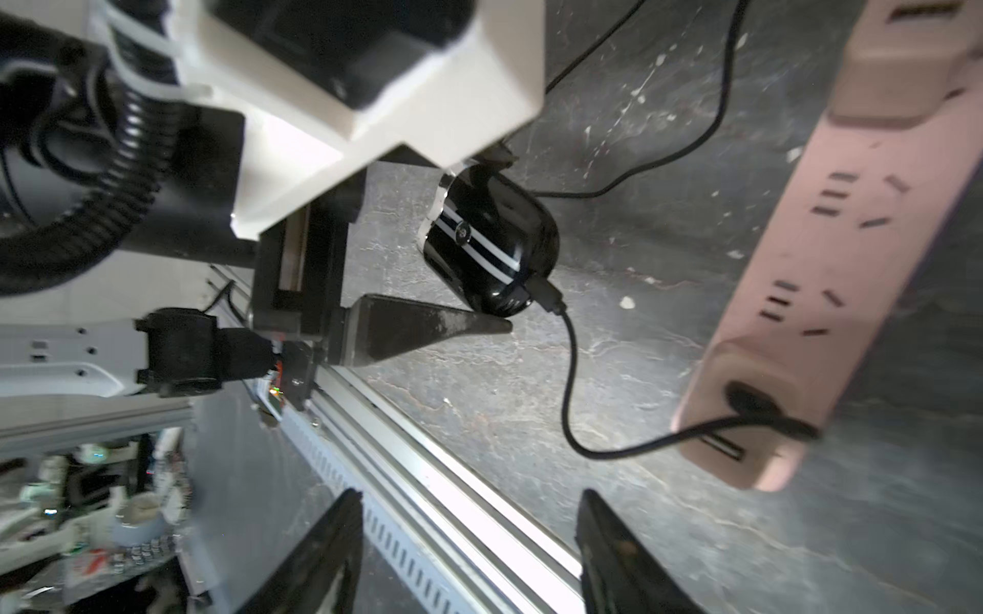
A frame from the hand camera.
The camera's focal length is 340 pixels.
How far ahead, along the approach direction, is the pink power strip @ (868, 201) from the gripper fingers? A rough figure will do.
roughly 7 cm
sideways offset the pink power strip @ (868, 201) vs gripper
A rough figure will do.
right 15 cm
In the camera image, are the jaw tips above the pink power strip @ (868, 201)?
no
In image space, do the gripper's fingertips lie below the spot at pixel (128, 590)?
no
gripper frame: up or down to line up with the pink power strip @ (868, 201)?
up
